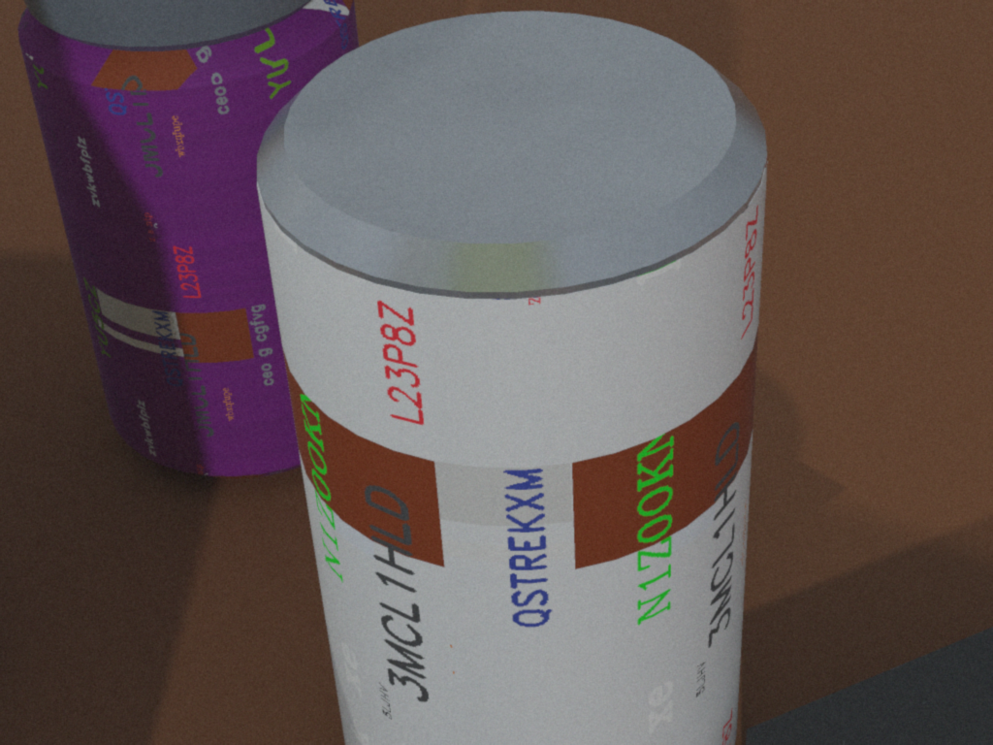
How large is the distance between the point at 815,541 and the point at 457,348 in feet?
0.482

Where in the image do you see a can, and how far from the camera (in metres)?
(523, 376), 0.211 metres

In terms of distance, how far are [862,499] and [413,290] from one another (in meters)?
0.165

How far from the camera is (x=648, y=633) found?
0.802ft

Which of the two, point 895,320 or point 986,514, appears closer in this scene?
point 986,514

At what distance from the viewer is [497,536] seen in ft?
0.746

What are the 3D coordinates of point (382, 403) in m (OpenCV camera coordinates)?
(-0.014, 0.004, 0.219)

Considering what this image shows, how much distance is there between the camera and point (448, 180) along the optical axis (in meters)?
0.215

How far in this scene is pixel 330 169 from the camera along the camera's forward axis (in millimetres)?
218

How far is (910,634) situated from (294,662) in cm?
11.1

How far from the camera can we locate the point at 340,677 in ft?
0.896

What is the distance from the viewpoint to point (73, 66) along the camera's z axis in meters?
0.300

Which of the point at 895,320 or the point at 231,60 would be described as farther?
the point at 895,320

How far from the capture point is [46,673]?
31.9 cm

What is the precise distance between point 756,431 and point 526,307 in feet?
0.546

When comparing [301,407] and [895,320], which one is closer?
[301,407]

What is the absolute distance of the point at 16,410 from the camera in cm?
37.9

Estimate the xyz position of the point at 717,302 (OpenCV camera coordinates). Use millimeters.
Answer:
(27, -9, 218)
